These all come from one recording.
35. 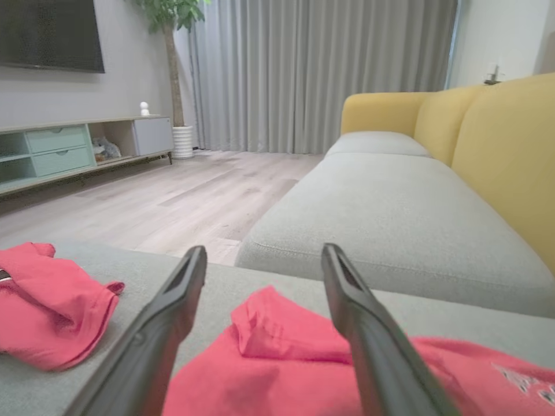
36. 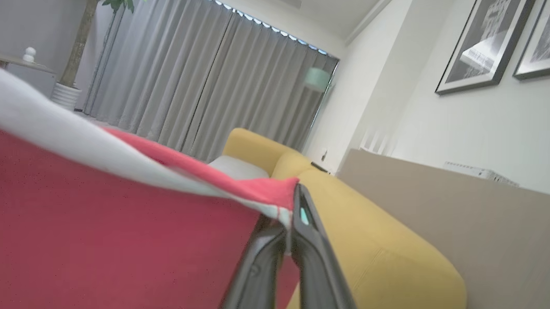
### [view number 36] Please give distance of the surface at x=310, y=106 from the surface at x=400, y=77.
75.2 inches

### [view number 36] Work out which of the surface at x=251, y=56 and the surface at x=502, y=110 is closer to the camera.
The surface at x=502, y=110

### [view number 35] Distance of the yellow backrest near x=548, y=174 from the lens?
24.5 inches

